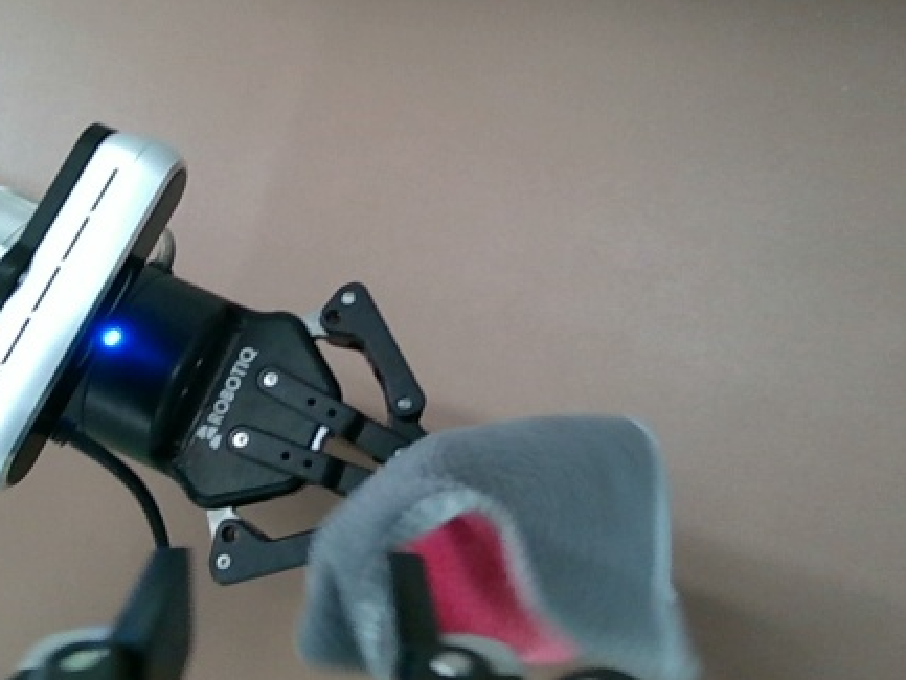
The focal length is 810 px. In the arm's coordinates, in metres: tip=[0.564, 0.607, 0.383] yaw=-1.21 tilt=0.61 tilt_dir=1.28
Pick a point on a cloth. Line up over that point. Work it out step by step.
Cloth: pixel (536, 517)
Where the gripper would land: (351, 584)
Offset right in the image ≈ 0.035 m
Offset up in the image ≈ 0.014 m
Image right, in the arm's axes = (cos(yaw), sin(yaw)) = (cos(-1.21), sin(-1.21)) = (0.353, -0.936)
Image up, in the arm's axes = (-sin(yaw), cos(yaw)) = (0.936, 0.353)
Move = offset right × image right + offset up × image up = 0.035 × (0.353, -0.936) + 0.014 × (0.936, 0.353) = (0.025, -0.028) m
Target = tip + move = (0.564, 0.607) + (0.025, -0.028) = (0.589, 0.579) m
Distance to move = √(0.025² + (-0.028)²) = 0.038 m
Lined up to begin with (within 0.02 m)? 0.038 ≥ 0.02, so no
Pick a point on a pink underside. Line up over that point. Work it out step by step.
Pink underside: pixel (476, 597)
Where the gripper would land: (351, 584)
Offset right in the image ≈ 0.020 m
Offset up in the image ≈ -0.006 m
Image right, in the arm's axes = (cos(yaw), sin(yaw)) = (cos(-1.21), sin(-1.21)) = (0.353, -0.936)
Image up, in the arm's axes = (-sin(yaw), cos(yaw)) = (0.936, 0.353)
Move = offset right × image right + offset up × image up = 0.020 × (0.353, -0.936) + (-0.006) × (0.936, 0.353) = (0.001, -0.021) m
Target = tip + move = (0.564, 0.607) + (0.001, -0.021) = (0.565, 0.586) m
Distance to move = √(0.001² + (-0.021)²) = 0.021 m
Lined up to begin with (within 0.02 m)? 0.021 ≥ 0.02, so no
